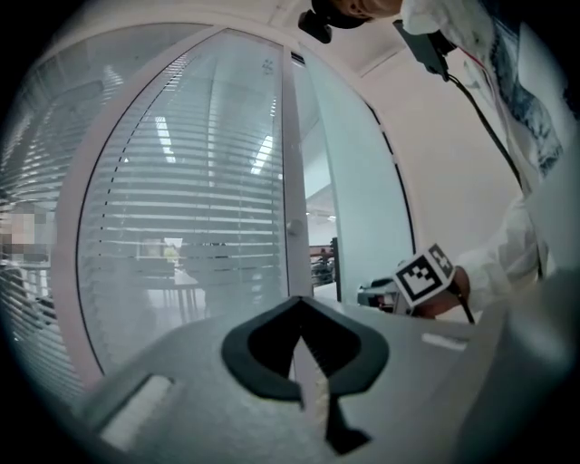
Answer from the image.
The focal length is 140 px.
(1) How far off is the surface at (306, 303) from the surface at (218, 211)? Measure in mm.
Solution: 193 mm
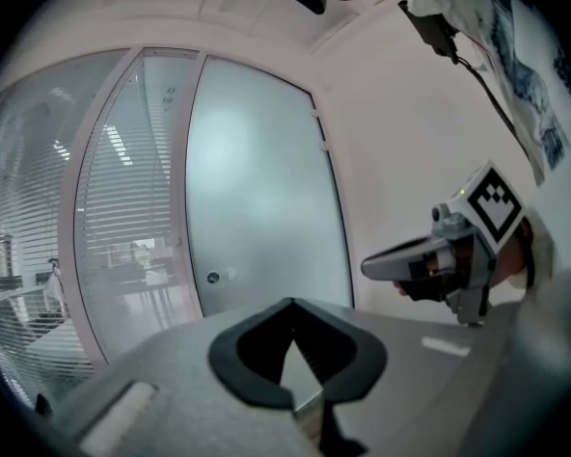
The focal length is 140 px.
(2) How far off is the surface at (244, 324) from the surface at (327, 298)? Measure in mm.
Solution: 780 mm
